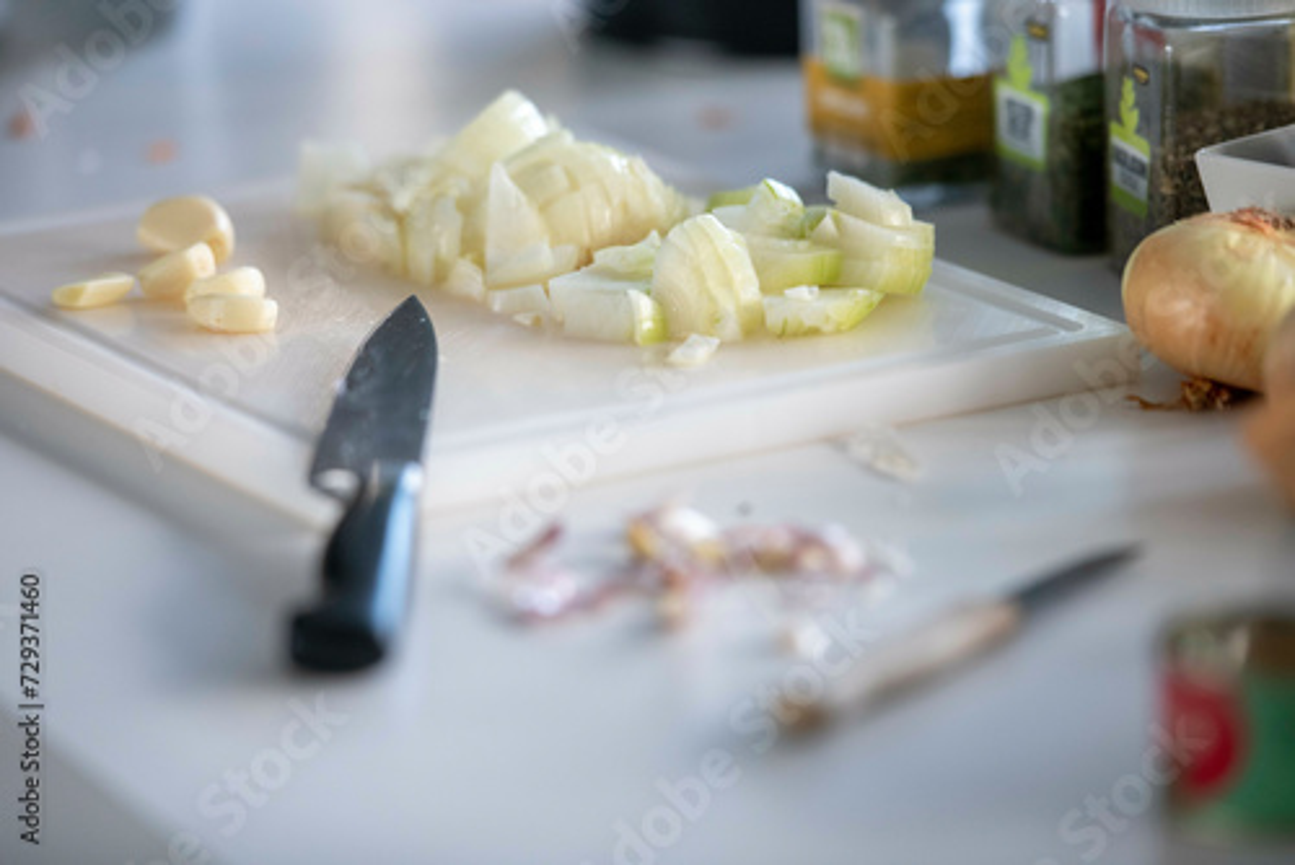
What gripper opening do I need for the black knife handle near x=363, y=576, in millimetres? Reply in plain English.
A grasp on the black knife handle near x=363, y=576 requires a jaw opening of about 23mm.
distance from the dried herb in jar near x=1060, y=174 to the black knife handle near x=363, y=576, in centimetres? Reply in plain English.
Going straight from the dried herb in jar near x=1060, y=174 to the black knife handle near x=363, y=576 covers 41.3cm.
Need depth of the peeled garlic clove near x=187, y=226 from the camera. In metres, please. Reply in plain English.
Relative to the camera, the peeled garlic clove near x=187, y=226 sits at a depth of 1.029m.
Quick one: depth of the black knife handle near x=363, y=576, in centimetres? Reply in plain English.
The black knife handle near x=363, y=576 lies at roughly 72.9cm from the camera.
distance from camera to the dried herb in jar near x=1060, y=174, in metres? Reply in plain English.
The distance between the lens and the dried herb in jar near x=1060, y=174 is 1.048m.
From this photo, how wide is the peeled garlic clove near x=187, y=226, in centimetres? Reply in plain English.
Edge to edge, the peeled garlic clove near x=187, y=226 spans 1.9cm.
